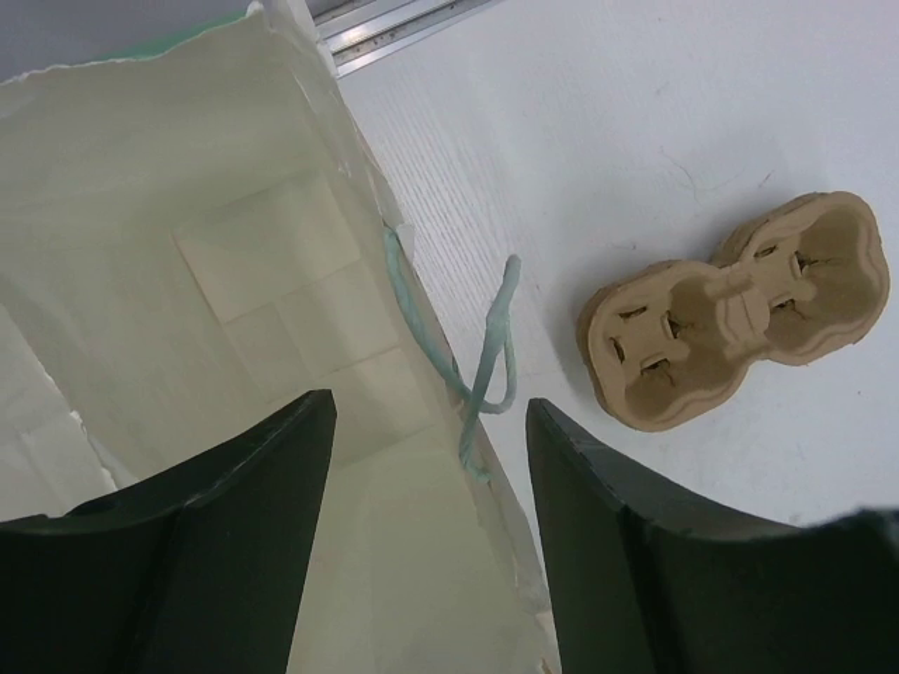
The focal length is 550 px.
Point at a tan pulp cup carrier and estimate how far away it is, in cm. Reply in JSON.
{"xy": [794, 288], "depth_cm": 40.6}
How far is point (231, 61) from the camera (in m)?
0.145
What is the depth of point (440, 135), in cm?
38.0
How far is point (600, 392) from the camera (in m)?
0.365
